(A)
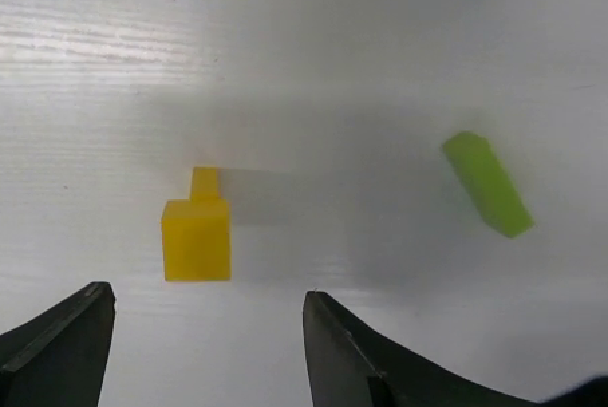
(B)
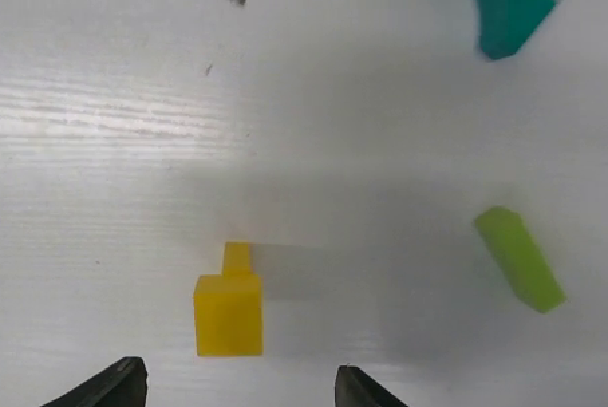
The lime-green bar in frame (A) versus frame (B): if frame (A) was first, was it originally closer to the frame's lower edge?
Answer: No.
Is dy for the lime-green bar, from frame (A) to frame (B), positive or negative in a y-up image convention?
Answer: Negative.
